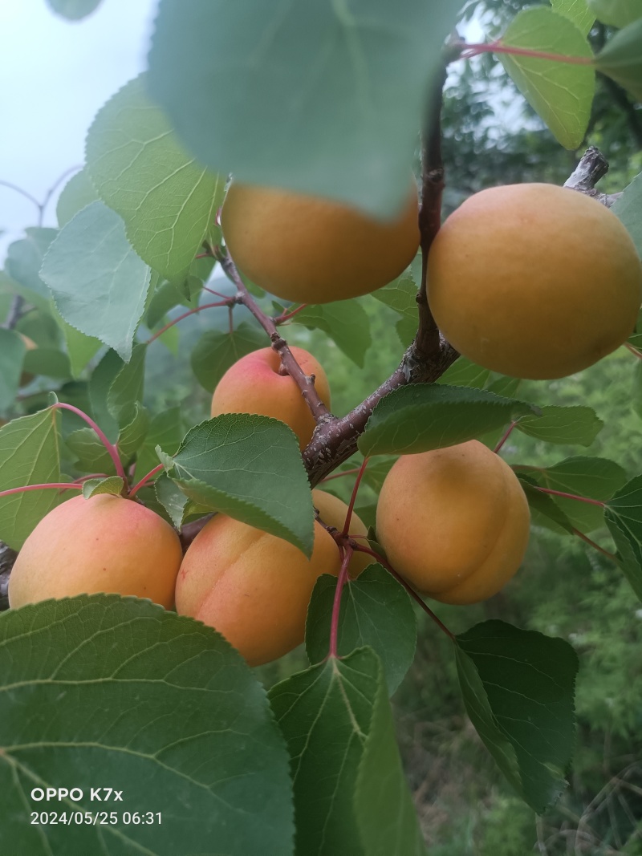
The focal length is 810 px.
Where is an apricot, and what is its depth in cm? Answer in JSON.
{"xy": [315, 244], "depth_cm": 18.5}
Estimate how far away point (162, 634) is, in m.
0.206
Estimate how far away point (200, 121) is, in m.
0.128
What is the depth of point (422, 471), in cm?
25.7
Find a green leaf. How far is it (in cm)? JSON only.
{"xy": [152, 180], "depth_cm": 22.2}
